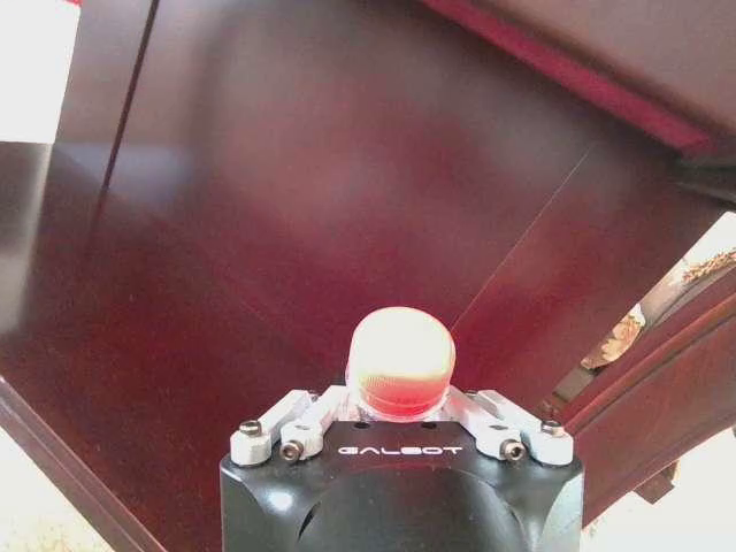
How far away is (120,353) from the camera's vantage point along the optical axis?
1.890ft

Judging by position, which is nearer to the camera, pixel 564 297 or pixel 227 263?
pixel 564 297

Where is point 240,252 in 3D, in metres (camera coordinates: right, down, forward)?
(-0.193, -0.042, 0.713)

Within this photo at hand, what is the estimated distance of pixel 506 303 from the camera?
0.599m

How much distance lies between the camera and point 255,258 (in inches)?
27.88

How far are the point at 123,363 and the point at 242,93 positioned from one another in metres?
0.400

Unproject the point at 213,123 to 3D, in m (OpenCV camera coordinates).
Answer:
(-0.221, -0.230, 0.663)

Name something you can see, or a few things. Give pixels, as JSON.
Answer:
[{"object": "bottle", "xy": [399, 358]}]

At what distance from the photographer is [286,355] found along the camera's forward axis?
0.685m

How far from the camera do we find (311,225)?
26.94 inches

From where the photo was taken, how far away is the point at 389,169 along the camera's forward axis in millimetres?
583

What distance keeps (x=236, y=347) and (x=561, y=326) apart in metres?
0.443

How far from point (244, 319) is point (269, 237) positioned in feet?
0.436

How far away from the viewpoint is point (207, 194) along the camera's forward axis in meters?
0.697

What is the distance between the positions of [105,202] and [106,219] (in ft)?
0.104

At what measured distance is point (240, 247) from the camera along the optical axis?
0.712 meters
